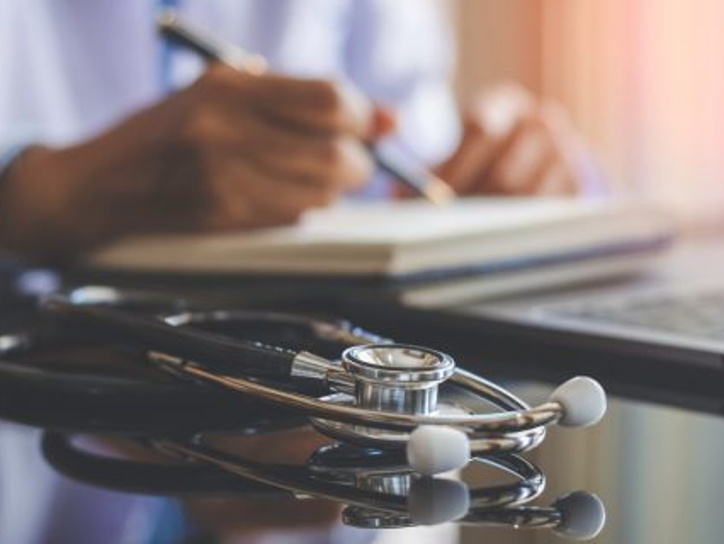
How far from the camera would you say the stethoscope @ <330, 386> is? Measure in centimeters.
Relative to the camera, the stethoscope @ <330, 386> sits at a depth of 65.7 centimetres.
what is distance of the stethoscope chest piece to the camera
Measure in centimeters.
The camera is separated from the stethoscope chest piece by 63.2 centimetres.
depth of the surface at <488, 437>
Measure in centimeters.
The surface at <488, 437> lies at roughly 63.0 centimetres from the camera.
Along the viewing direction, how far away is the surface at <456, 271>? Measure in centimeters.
The surface at <456, 271> appears at a camera distance of 93.9 centimetres.
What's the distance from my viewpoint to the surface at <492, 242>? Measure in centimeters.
The distance between the camera and the surface at <492, 242> comes out to 96.4 centimetres.
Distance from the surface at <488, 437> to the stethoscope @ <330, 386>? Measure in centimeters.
The real-world distance between the stethoscope @ <330, 386> and the surface at <488, 437> is approximately 6.4 centimetres.
